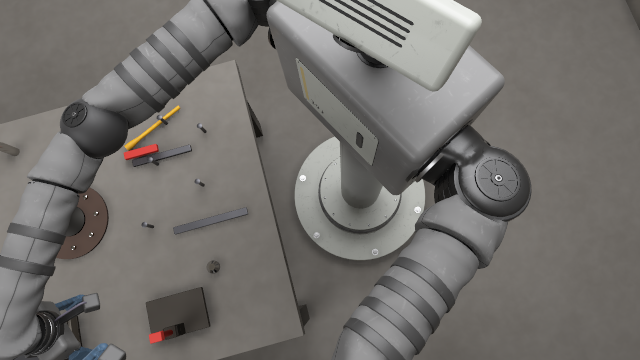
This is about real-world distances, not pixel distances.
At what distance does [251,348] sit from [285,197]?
0.793m

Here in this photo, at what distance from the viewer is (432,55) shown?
0.436 meters

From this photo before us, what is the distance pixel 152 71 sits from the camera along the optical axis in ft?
2.268

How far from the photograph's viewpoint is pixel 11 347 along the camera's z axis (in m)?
0.623

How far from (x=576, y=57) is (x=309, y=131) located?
48.05 inches

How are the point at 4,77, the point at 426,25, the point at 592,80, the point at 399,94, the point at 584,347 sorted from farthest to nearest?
the point at 4,77, the point at 592,80, the point at 584,347, the point at 399,94, the point at 426,25

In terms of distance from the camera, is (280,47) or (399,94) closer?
(399,94)

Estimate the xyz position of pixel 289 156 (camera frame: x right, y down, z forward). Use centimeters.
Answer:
(-13.3, -10.2, 194.6)

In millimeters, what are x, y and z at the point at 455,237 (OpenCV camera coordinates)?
(178, 76, 588)

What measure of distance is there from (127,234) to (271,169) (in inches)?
29.74

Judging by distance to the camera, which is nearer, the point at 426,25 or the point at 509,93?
the point at 426,25

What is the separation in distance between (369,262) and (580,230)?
34.10 inches

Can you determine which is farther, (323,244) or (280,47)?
(323,244)

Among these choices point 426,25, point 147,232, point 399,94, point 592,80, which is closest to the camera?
point 426,25

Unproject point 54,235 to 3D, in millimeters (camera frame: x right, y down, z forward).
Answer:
(-397, 83, 670)

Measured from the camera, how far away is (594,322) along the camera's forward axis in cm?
174.4

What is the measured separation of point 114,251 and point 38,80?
4.140 feet

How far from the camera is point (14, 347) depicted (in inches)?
24.64

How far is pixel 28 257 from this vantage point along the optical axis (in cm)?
64.5

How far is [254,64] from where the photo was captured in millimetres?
2044

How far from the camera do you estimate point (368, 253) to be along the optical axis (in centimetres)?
179.8

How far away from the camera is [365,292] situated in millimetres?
1812

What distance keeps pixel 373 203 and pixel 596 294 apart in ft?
3.128
